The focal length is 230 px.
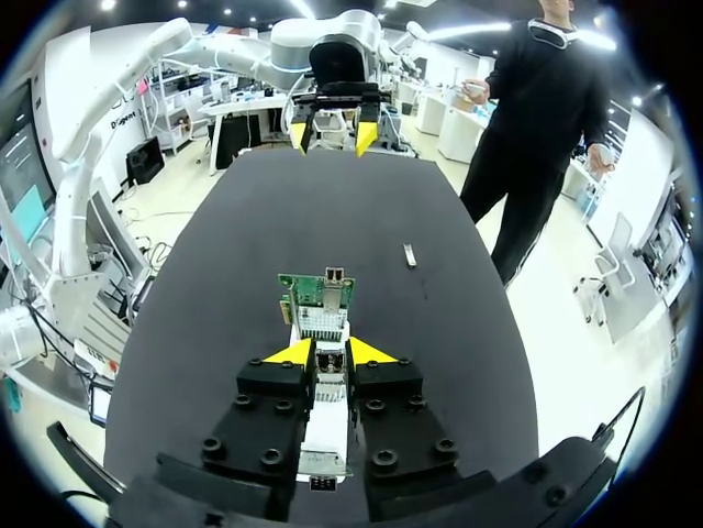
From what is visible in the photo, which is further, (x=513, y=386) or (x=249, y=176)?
(x=249, y=176)

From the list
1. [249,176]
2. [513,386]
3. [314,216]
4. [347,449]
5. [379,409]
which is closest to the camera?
[379,409]

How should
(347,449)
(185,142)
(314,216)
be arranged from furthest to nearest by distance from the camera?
1. (185,142)
2. (314,216)
3. (347,449)

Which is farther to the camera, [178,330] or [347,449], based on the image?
[178,330]

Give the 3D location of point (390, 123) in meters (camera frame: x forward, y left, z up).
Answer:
(2.163, -0.560, 1.424)

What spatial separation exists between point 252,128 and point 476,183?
219.7 cm

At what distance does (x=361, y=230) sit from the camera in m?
0.454

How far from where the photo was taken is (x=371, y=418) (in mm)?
61

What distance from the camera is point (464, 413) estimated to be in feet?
0.733

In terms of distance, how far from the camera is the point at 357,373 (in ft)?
0.262

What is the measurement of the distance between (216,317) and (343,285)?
238 mm

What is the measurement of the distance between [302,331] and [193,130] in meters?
3.090

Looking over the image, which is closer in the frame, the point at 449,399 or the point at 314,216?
the point at 449,399

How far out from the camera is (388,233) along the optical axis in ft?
1.476

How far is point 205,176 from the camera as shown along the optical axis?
7.044ft

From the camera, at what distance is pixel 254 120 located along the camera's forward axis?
6.735 feet

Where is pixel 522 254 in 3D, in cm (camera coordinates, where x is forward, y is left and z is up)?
(79.2, -81.4, 0.8)

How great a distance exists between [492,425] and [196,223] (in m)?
0.671

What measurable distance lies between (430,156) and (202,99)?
3.641m

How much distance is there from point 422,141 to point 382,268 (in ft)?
11.330

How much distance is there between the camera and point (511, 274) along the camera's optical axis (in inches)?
34.51

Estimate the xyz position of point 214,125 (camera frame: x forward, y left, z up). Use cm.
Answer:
(193.8, 131.6, 139.2)

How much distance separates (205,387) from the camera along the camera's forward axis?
23.9 centimetres
